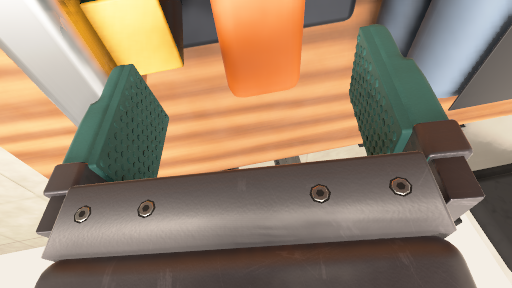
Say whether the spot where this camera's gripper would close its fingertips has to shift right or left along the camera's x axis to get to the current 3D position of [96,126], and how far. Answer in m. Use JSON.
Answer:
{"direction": "left", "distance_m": 0.054}

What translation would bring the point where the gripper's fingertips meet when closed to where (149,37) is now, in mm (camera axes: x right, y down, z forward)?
(-59, -32, 31)

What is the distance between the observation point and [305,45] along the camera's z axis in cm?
31.4

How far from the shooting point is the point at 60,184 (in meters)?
0.084

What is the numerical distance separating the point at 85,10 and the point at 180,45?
0.055 metres

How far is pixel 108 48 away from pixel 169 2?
4.8 cm

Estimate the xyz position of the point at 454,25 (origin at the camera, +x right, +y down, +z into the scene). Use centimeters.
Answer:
(15.2, -9.0, 20.7)

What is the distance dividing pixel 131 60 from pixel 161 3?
41 mm

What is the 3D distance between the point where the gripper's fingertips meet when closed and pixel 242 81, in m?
0.045

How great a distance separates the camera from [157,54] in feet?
0.552

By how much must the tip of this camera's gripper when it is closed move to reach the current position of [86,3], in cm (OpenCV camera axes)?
(-8.3, -4.2, 1.1)

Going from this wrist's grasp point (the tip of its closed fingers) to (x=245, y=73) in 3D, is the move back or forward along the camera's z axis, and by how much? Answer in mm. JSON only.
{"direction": "forward", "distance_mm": 39}

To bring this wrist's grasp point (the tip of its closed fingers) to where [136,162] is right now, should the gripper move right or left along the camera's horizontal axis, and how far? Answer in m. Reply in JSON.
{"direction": "left", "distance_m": 0.045}

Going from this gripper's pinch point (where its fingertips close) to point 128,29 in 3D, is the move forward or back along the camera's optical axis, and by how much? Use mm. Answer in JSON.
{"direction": "forward", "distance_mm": 25}

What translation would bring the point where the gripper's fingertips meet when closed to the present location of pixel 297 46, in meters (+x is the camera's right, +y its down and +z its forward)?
(0.028, -0.027, 0.032)

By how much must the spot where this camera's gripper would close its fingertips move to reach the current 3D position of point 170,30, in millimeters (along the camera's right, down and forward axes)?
(-47, -36, 31)

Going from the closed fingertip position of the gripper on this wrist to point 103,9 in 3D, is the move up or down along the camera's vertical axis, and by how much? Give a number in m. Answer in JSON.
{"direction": "up", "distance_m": 0.040}

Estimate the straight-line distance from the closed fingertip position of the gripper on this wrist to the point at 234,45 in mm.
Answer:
34

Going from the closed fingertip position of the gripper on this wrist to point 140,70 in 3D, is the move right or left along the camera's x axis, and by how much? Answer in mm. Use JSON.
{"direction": "left", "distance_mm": 71}

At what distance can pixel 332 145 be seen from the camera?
49.8 centimetres
